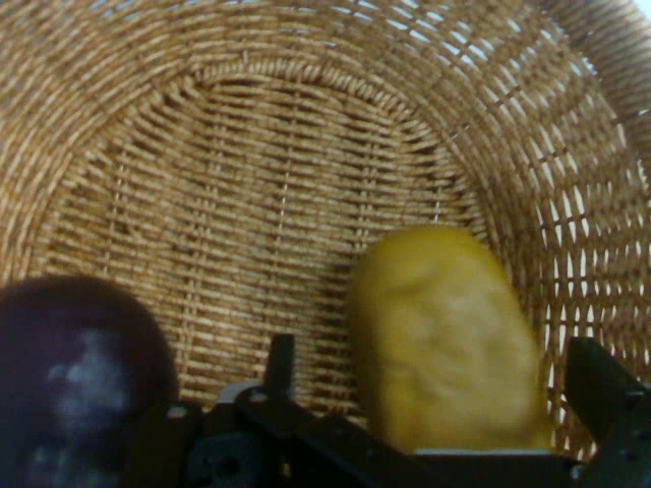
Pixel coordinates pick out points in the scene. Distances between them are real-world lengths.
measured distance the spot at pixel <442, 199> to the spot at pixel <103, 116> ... 136 millimetres
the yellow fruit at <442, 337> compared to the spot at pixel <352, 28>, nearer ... the yellow fruit at <442, 337>
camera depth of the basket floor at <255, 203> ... 242 millimetres
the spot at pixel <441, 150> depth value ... 246 millimetres
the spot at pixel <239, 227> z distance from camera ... 240 millimetres
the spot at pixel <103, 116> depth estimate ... 238 millimetres
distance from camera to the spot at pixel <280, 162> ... 245 millimetres
